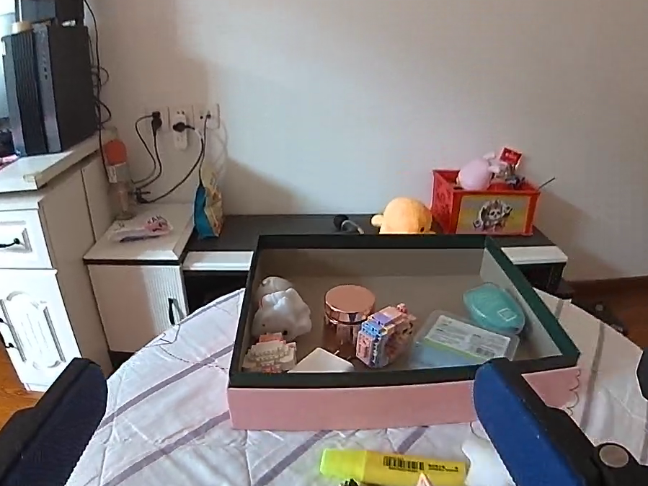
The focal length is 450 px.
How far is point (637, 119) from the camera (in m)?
1.388
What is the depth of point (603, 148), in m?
1.445
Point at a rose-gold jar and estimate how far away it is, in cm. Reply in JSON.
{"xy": [349, 307], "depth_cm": 37.8}
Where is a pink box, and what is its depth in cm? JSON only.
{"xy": [355, 404], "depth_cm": 30.8}
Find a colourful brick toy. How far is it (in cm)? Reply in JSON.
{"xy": [384, 332], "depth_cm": 35.7}
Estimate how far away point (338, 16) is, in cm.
130.5
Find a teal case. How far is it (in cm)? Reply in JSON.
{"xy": [494, 307], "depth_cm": 39.9}
